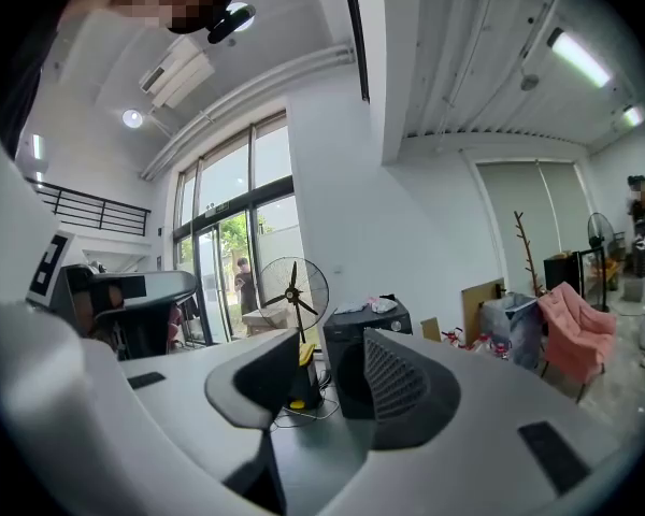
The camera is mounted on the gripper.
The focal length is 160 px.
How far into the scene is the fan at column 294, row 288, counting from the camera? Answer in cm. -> About 188.6 cm from the camera.
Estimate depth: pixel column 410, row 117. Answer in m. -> I'd estimate 1.402 m.
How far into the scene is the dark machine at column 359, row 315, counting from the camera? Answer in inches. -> The depth is 51.6 in.
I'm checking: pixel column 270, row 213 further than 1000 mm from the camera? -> Yes.
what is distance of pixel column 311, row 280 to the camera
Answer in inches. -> It's roughly 83.1 in from the lens.
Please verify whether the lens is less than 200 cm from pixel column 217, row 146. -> No.
